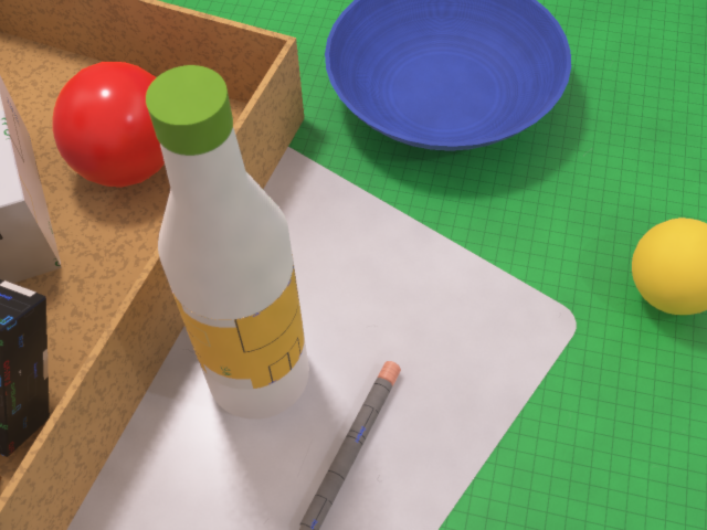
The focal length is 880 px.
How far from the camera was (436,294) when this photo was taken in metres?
0.55

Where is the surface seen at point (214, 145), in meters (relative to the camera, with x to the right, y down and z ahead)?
(-0.052, -0.045, 0.331)

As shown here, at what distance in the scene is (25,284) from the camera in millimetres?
553

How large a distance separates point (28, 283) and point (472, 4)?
0.37m

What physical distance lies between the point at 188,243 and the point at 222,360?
0.09 metres

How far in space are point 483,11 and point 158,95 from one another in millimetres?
386

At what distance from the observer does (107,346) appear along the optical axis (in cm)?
45.0

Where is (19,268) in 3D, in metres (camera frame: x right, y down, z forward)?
(-0.206, 0.002, 0.544)

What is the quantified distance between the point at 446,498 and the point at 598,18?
397 millimetres

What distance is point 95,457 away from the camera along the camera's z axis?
0.48 m

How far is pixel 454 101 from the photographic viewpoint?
2.059ft

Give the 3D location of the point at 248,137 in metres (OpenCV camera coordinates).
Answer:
(-0.064, -0.078, 0.540)

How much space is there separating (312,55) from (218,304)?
0.32 meters

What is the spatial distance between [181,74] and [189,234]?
2.78 inches

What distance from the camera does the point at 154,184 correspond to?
593 mm

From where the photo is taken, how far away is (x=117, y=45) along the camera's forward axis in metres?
0.64

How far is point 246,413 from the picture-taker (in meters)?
0.50

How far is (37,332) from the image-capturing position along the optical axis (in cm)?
46.1
